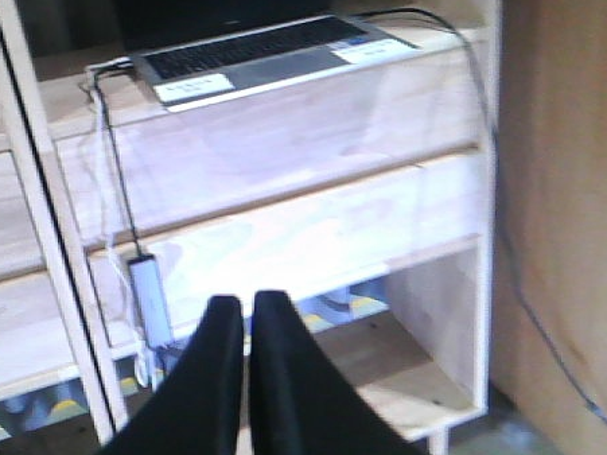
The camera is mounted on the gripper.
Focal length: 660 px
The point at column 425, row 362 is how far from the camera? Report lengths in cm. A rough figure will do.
approximately 131 centimeters
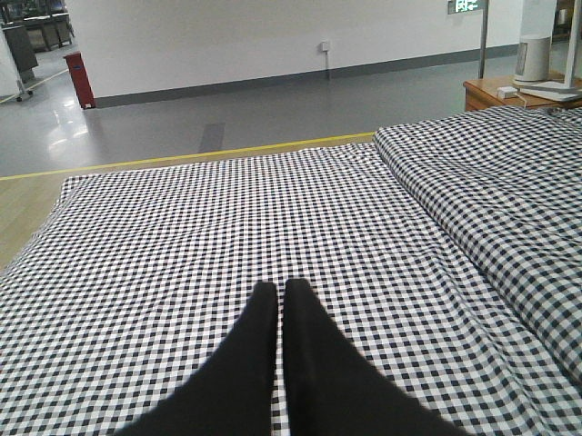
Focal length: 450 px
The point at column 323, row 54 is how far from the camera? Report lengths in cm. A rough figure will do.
approximately 466 centimeters
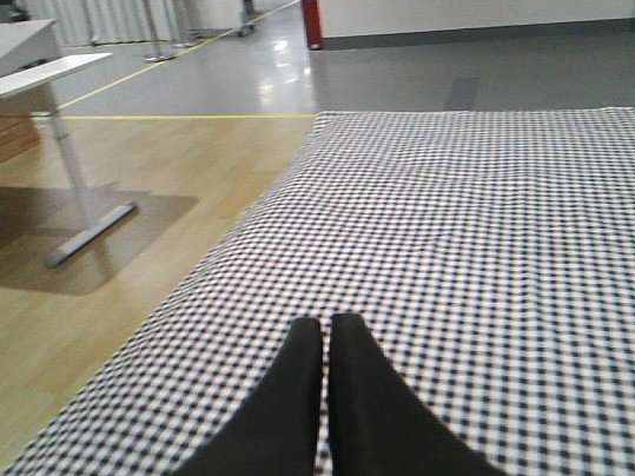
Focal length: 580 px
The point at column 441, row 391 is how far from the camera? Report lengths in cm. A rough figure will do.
approximately 73 centimeters
